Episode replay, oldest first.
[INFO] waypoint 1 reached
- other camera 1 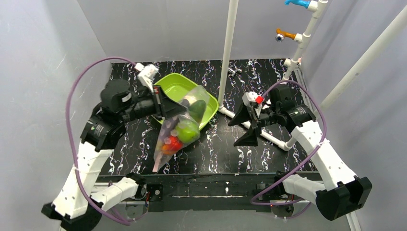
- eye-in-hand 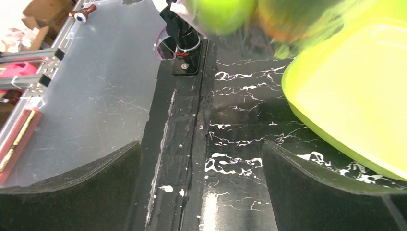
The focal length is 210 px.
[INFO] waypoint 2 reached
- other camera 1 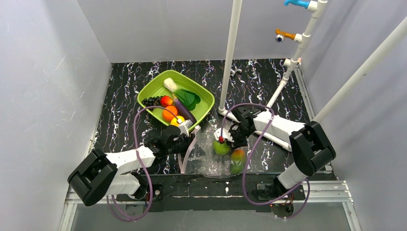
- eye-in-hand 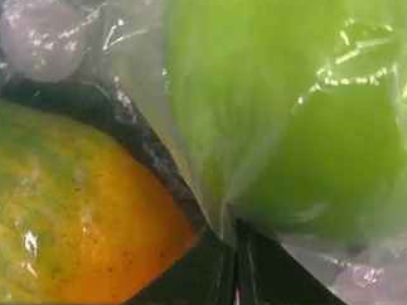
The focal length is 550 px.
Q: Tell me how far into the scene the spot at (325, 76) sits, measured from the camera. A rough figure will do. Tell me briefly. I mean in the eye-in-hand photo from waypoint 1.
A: The spot at (325, 76) sits about 44 cm away.
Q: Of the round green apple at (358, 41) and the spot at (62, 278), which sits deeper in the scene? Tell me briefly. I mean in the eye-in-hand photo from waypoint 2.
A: The spot at (62, 278) is further away.
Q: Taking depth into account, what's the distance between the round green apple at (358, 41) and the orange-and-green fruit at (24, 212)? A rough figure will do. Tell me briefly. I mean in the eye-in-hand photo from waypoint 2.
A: Around 9 cm, point to point.
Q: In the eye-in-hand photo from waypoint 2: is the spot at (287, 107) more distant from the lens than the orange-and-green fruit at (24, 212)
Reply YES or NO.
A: NO
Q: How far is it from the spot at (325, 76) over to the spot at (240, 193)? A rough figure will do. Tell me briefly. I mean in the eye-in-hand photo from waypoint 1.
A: I'd say 30 cm.
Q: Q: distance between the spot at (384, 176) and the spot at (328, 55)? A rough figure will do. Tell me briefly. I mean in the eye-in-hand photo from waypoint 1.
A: I'd say 26 cm.
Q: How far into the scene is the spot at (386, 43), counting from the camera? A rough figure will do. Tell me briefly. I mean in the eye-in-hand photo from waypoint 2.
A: Roughly 10 cm from the viewpoint.
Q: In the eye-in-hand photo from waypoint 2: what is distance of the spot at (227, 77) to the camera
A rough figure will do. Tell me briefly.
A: Looks like 11 cm.
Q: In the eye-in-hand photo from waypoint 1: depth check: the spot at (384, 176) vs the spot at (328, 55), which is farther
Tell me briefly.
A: That's the spot at (328, 55).
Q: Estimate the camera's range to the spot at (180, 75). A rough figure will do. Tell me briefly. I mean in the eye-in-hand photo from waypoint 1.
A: The depth is 54 cm.
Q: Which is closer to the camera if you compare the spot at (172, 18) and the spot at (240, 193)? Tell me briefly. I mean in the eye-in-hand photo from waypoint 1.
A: It looks like the spot at (240, 193) is nearer.
